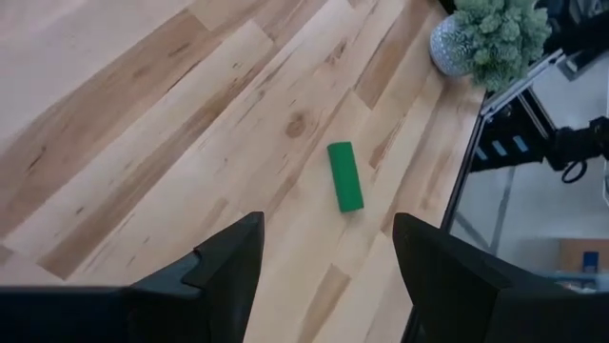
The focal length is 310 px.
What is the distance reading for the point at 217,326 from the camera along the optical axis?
0.200 ft

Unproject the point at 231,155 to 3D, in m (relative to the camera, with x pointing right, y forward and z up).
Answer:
(-0.069, 0.283, 0.017)

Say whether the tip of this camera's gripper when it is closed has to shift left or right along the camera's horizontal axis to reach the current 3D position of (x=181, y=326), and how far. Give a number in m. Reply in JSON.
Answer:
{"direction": "left", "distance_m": 0.029}

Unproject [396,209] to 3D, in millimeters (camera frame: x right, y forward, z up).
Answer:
(113, 389, -44)

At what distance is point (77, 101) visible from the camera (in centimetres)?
22.4

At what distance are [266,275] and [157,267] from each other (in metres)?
0.094

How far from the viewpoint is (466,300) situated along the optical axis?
0.069m

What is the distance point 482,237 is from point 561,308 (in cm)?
237.5

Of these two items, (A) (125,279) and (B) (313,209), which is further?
(B) (313,209)

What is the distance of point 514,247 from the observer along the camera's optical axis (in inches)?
89.24

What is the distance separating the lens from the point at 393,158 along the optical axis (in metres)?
0.402

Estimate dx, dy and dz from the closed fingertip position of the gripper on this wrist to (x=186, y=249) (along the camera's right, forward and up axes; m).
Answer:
(-0.107, 0.138, -0.041)

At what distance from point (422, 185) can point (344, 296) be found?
7.56 inches

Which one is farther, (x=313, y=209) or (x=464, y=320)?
(x=313, y=209)

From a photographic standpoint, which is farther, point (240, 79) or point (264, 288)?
point (240, 79)

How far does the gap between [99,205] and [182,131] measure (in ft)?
0.276

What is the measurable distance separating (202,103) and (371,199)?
21.6 centimetres

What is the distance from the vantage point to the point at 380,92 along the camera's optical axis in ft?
1.348

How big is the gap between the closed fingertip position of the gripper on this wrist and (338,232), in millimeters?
229

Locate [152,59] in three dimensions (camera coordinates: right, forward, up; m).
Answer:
(-0.130, 0.259, 0.097)

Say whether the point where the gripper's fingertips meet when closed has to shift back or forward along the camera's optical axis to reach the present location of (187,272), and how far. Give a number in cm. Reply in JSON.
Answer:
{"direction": "back", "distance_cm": 4.6}

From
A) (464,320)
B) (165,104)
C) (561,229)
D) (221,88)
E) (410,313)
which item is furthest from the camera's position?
(561,229)

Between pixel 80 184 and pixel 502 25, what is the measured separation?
1.607 feet

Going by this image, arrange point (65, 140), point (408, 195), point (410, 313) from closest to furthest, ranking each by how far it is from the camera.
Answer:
point (65, 140), point (410, 313), point (408, 195)

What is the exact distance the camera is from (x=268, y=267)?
28.4 centimetres

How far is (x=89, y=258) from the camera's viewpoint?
0.213 metres

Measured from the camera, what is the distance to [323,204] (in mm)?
329
